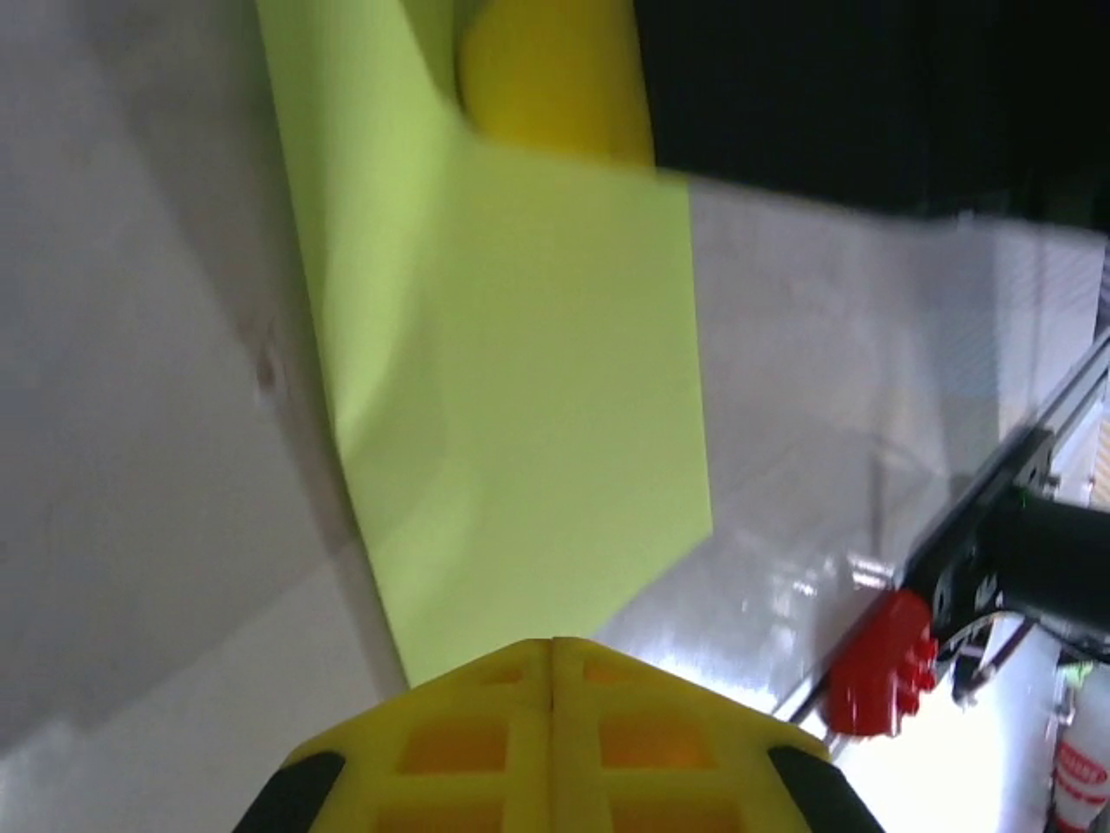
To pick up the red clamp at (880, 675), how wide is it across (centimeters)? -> Approximately 3.6 cm.
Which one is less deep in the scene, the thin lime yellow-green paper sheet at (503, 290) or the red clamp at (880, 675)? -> That would be the thin lime yellow-green paper sheet.
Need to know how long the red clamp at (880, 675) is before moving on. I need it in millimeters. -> Around 61 mm long.
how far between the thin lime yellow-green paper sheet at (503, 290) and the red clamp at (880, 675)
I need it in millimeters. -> My estimate is 226 mm.
